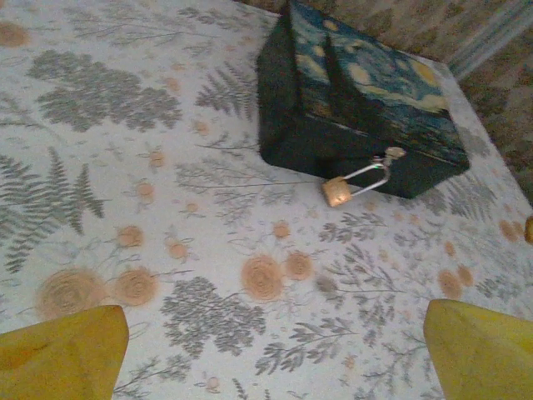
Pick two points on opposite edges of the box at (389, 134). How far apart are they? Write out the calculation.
Real size ≈ 28.0 cm
Edges: (257, 68), (465, 172)
Apparent size = √((465 - 257)² + (172 - 68)²) = 233 px
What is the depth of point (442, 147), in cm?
37.3
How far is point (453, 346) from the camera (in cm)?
8.1
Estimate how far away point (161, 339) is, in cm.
23.3
